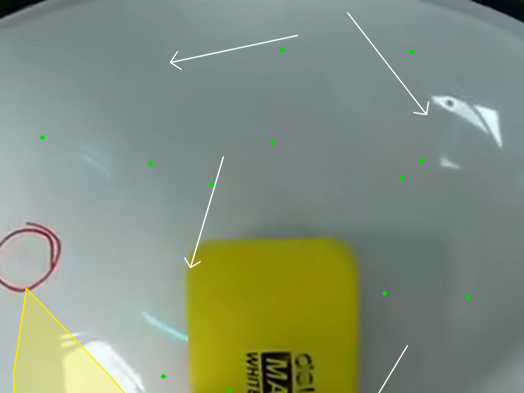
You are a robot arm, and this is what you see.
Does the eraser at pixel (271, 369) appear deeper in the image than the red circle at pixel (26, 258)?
No
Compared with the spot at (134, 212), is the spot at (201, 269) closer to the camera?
Yes
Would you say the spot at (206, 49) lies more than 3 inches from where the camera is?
Yes
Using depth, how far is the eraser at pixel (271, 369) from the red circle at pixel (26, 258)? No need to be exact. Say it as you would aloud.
Five inches
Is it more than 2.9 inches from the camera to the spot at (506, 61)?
Yes
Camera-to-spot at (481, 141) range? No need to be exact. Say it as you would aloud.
Five inches
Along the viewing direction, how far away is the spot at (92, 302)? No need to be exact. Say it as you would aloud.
Five inches
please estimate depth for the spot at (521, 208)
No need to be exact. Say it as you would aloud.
Five inches
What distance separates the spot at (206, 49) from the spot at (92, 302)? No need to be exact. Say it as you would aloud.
Five inches
